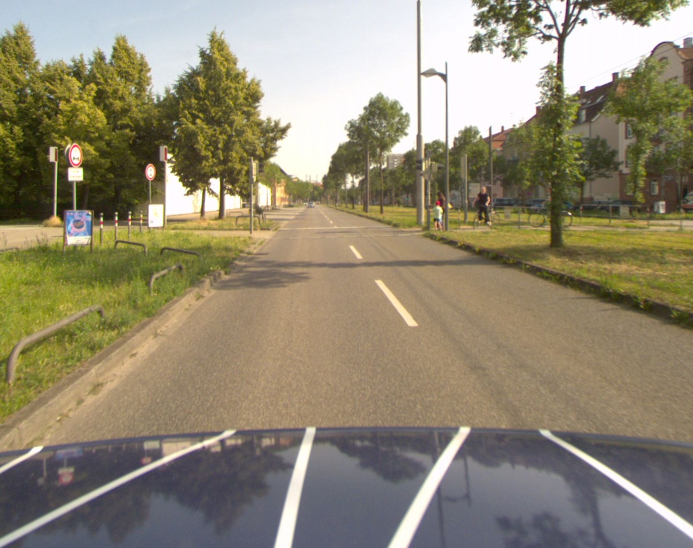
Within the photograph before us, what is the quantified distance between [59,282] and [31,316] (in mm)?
2287

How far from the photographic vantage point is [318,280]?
9351 mm

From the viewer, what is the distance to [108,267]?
30.5 feet

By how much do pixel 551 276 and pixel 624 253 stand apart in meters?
4.75

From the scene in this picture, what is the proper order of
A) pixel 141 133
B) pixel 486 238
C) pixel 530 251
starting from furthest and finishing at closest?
1. pixel 141 133
2. pixel 486 238
3. pixel 530 251

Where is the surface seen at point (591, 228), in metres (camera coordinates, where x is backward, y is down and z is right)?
(-21.29, -2.13, 10.88)

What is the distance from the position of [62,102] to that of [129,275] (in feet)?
80.1

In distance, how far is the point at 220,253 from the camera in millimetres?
12615

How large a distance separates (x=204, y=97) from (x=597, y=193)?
56.9m

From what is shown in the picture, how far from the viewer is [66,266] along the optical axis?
30.5 ft

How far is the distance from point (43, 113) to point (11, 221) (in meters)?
7.03

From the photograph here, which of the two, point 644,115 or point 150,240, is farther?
point 644,115

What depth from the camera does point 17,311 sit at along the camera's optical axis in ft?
19.5

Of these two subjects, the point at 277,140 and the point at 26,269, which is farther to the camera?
the point at 277,140

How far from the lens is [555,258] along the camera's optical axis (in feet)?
34.3

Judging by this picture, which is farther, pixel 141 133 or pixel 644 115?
pixel 141 133

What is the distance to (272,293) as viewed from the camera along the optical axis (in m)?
8.19

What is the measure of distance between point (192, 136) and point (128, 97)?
763 centimetres

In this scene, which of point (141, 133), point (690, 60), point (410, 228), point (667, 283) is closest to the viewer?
point (667, 283)

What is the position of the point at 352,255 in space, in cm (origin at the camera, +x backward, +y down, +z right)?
(-1290, -54, 11)

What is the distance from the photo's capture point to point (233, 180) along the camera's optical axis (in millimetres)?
24710

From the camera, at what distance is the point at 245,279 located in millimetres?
9667

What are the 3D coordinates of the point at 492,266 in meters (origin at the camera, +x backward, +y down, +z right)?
(-10.70, -0.22, 3.24)
